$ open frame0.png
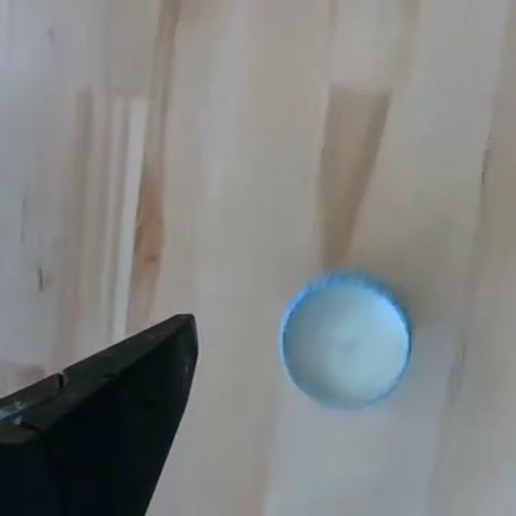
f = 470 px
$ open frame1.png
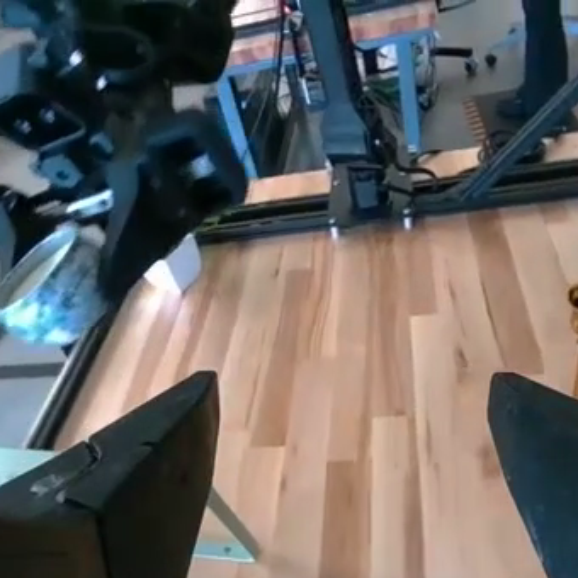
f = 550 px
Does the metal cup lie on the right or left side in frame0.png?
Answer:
Right
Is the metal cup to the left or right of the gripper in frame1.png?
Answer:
Left
